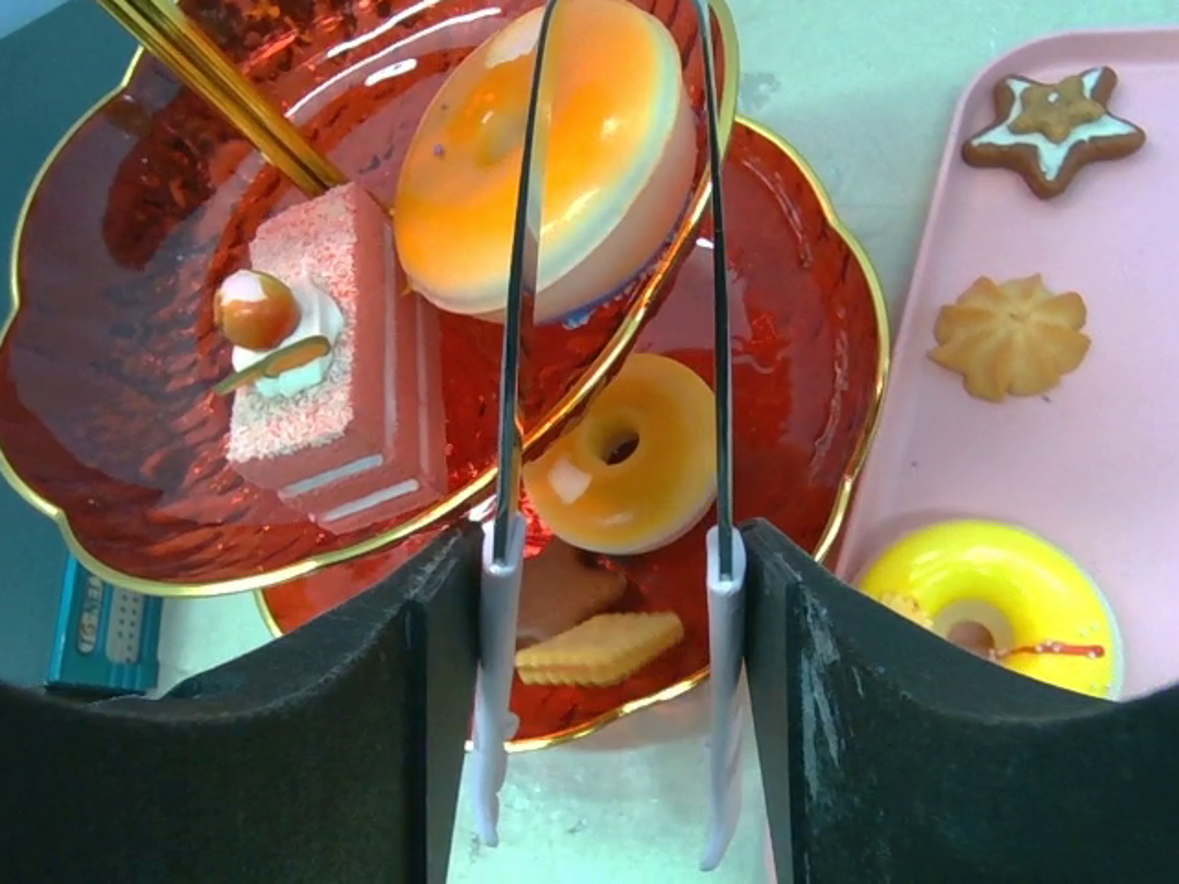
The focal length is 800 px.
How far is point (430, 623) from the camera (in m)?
0.103
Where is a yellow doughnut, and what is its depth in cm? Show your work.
Pixel: (990, 599)
Endpoints: (987, 638), (1037, 537)
Apparent span = √((1037 − 987)² + (638 − 537)²) = 113 px
Real span ≈ 2.9 cm
Distance = focal length × real span / apparent span = 800 × 2.9 / 113 = 20.5 cm
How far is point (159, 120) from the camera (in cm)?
21.6
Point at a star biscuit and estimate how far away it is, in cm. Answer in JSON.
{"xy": [1052, 120], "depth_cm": 25.6}
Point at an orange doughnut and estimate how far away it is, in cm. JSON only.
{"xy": [579, 148], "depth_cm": 14.2}
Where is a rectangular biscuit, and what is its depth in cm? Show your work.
Pixel: (599, 645)
Endpoints: (526, 684), (678, 619)
Apparent span = √((678 − 526)² + (684 − 619)²) = 165 px
Real span ≈ 4.9 cm
Distance = focal length × real span / apparent span = 800 × 4.9 / 165 = 23.8 cm
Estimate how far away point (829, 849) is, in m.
0.087
